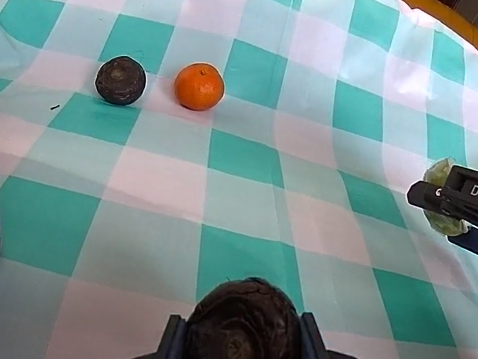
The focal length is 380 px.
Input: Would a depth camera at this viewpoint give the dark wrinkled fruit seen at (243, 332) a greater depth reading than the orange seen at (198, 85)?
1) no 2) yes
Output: 1) no
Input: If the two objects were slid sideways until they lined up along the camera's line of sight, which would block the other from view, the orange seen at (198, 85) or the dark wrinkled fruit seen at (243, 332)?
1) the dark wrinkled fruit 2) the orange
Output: 1) the dark wrinkled fruit
